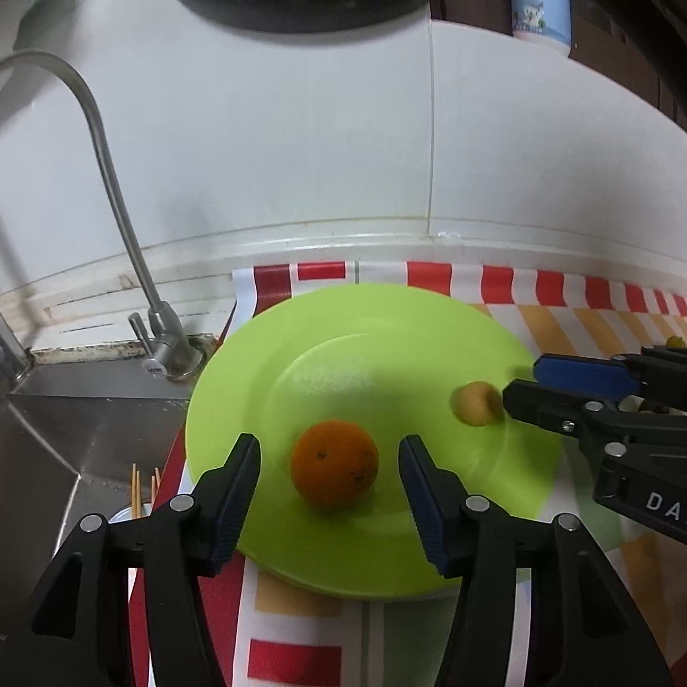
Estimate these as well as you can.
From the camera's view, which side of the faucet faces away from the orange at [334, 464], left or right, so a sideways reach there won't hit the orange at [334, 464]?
left
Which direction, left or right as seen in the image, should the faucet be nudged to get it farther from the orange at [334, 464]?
left
